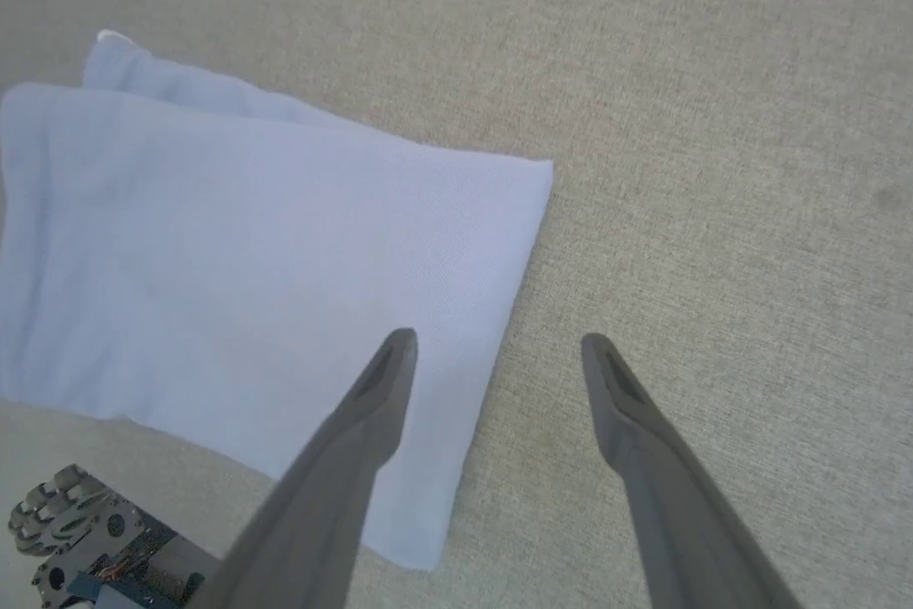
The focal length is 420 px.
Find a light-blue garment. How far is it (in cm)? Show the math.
Pixel: (241, 231)
Edges: (188, 439), (290, 98)
Apparent size = √((290 − 188)² + (439 − 98)²) = 356 px
Actual size ≈ 15.6 cm
Distance from the camera = focal length × actual size / apparent size = 420 × 15.6 / 356 = 18.4 cm
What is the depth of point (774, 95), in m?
0.168
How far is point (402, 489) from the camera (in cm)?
15.5
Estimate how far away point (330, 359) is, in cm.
16.2
